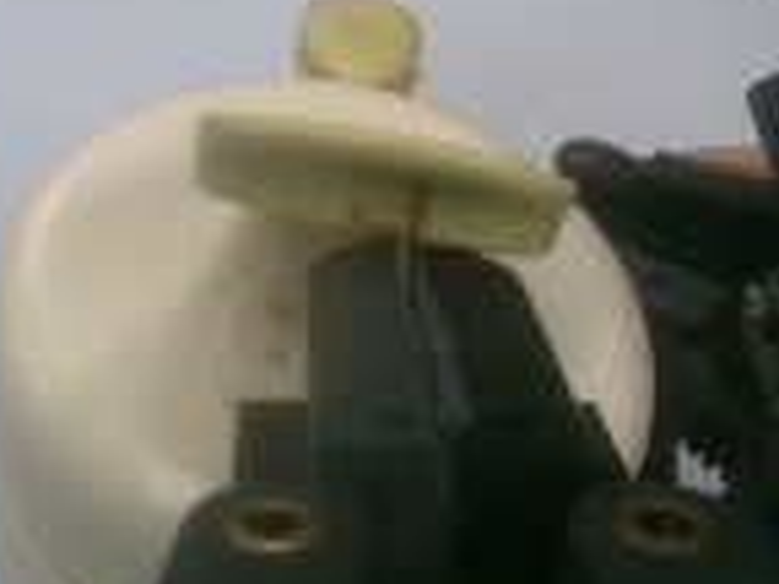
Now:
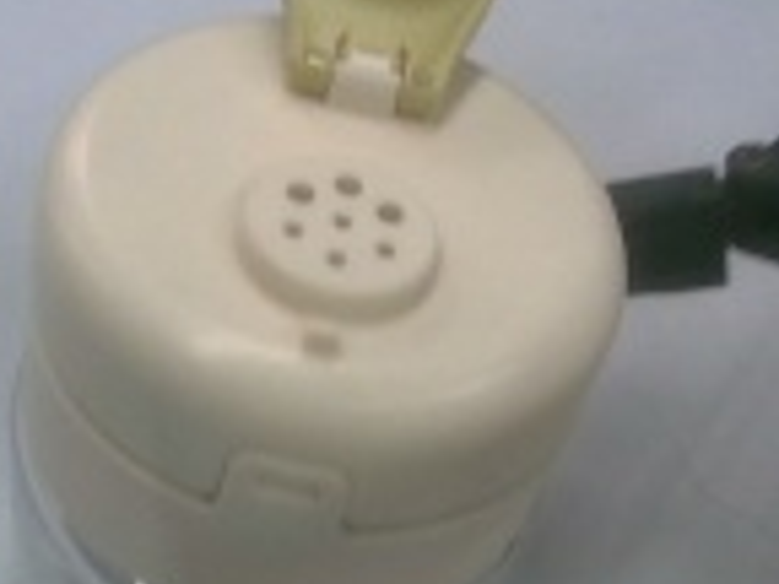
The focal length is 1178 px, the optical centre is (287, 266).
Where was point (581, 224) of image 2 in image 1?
[589, 312]
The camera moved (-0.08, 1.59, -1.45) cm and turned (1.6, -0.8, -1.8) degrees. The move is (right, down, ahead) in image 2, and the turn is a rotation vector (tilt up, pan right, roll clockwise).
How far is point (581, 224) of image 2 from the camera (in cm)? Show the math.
In image 1: (589, 312)
Lens distortion: small
With the camera's turn undone = (589, 312) rotated by (-1.6, 0.8, 1.8) degrees = (605, 355)
Shift in y = 355 − 224 = 131 px
Pixels from centre = 355 − 266 = 89 px
Depth = (focal length × move down − pixels from centre × move ahead) / shift = (1178 × 1.59 − 89 × (-1.45)) / 131 = (1873.02 − (-129.05)) / 131 = 2002.07 / 131 = 15.3 cm
